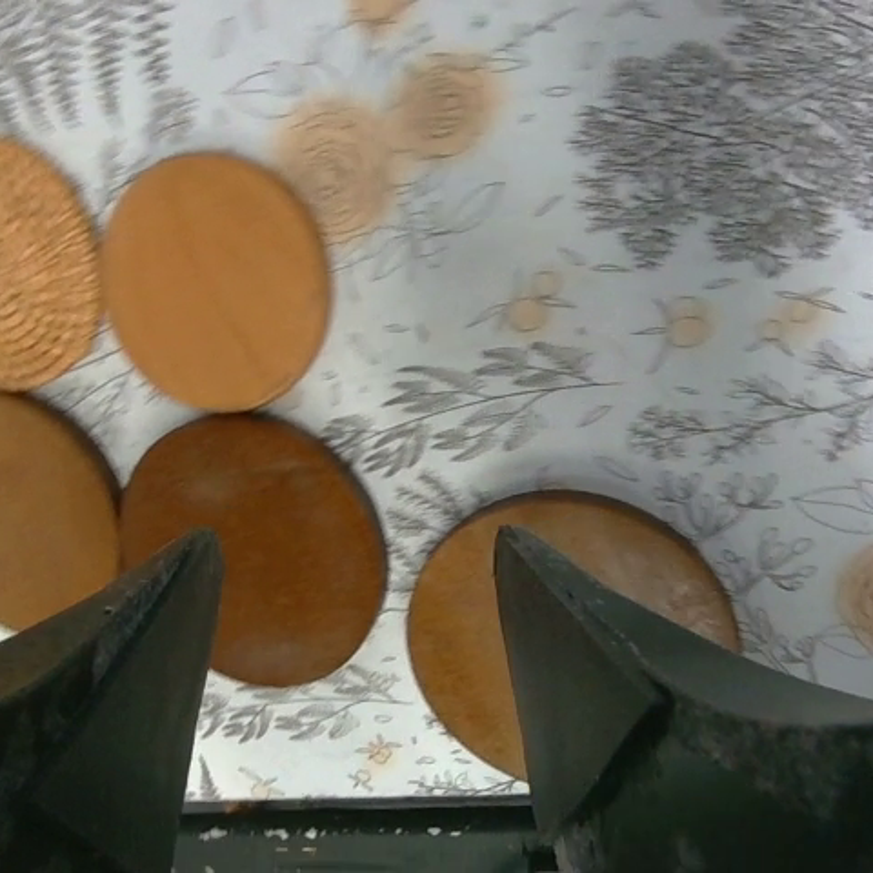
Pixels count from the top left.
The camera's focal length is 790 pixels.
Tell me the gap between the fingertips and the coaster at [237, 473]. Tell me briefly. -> About 5.7 in straight-line.
